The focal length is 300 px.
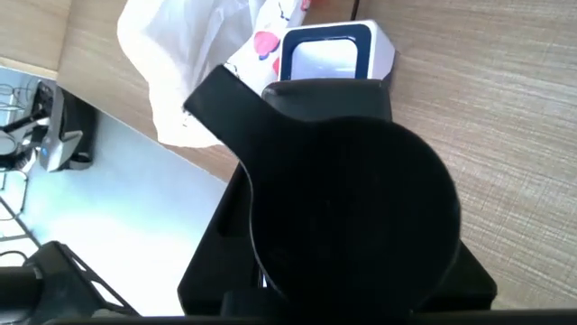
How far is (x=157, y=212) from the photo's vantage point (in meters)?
1.601

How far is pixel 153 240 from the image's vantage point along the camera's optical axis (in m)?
1.592

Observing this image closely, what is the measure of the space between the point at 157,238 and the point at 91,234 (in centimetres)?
64.8

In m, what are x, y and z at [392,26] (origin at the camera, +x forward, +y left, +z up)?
(0.294, -0.105, 0.136)

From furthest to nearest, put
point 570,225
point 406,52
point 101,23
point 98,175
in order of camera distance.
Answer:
1. point 98,175
2. point 101,23
3. point 406,52
4. point 570,225

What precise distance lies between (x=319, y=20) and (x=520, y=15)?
18.4 cm

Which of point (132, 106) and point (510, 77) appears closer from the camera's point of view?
point (510, 77)

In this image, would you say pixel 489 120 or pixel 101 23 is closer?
pixel 489 120

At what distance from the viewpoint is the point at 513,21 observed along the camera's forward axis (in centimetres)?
24.4

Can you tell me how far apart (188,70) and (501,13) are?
0.367m

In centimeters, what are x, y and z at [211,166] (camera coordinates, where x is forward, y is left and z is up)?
(40.5, 10.5, -0.6)

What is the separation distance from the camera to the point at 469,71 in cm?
25.8

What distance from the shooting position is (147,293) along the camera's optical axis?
1570 millimetres

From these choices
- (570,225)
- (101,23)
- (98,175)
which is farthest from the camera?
(98,175)

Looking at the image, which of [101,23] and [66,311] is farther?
[101,23]

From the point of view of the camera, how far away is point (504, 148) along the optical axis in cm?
24.2

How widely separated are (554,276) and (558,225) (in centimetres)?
3.9

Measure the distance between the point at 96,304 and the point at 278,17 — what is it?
0.473 metres

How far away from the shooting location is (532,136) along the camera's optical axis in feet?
0.764

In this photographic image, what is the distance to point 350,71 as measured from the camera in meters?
0.247

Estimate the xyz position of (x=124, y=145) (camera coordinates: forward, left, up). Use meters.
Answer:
(1.809, 1.006, 0.100)

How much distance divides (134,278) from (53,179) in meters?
1.216

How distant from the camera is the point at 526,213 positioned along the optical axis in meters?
0.232
